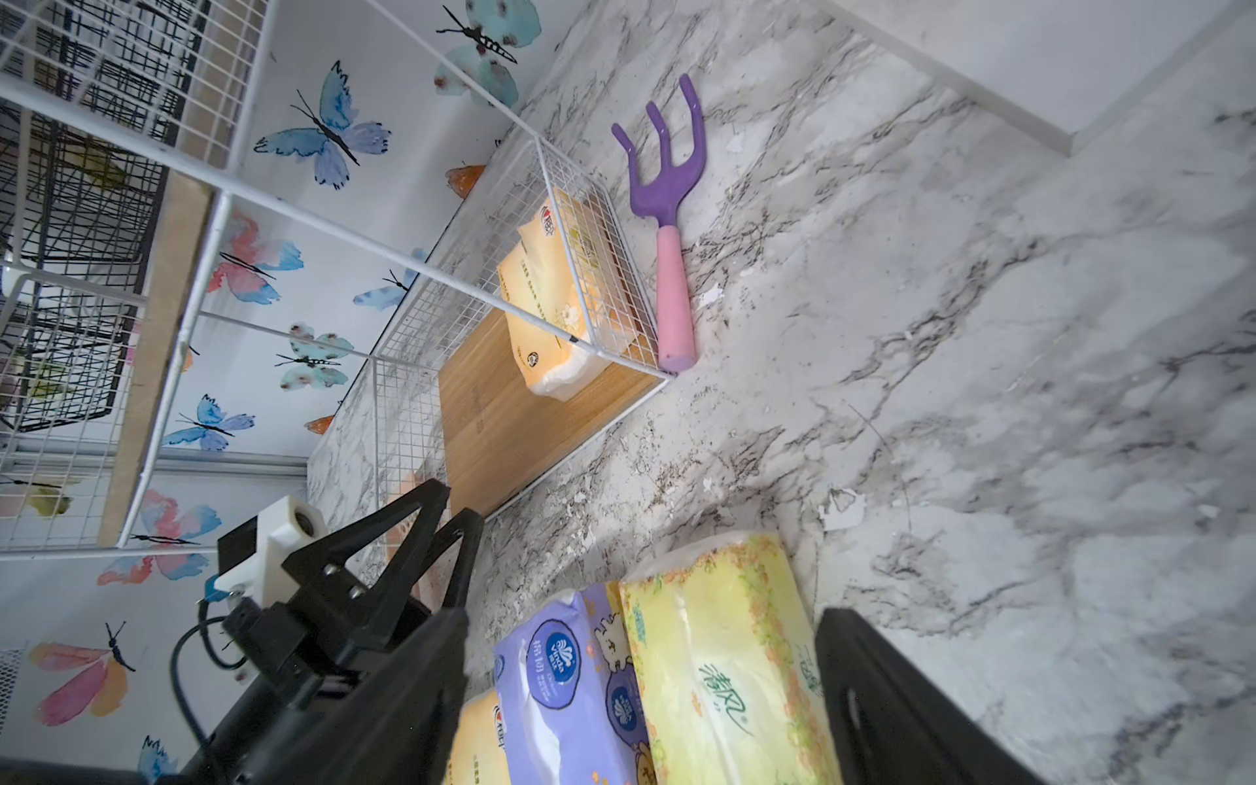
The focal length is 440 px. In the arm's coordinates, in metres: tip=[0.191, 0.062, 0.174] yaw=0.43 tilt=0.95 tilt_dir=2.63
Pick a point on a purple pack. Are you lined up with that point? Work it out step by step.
Purple pack: at (577, 737)
Spot straight below the gripper: (849, 568)
Gap right in the image: about -0.137 m
Gap up in the image: about -0.088 m
Image right, in the arm's axes = (cos(yaw), sin(yaw)) = (cos(0.43), sin(0.43)) = (0.909, 0.417)
Image up, in the arm's axes = (-sin(yaw), cos(yaw)) = (-0.417, 0.909)
Move = gap right * image right + gap up * image up = -0.137 * (0.909, 0.417) + (-0.088) * (-0.417, 0.909) = (-0.088, -0.137) m
New position = tip + move = (0.191, 0.062) + (-0.088, -0.137) = (0.103, -0.075) m
Length of the move = sqrt((-0.088)^2 + (-0.137)^2) = 0.163 m
Lined up (within 0.02 m)? 0.163 >= 0.02, so no
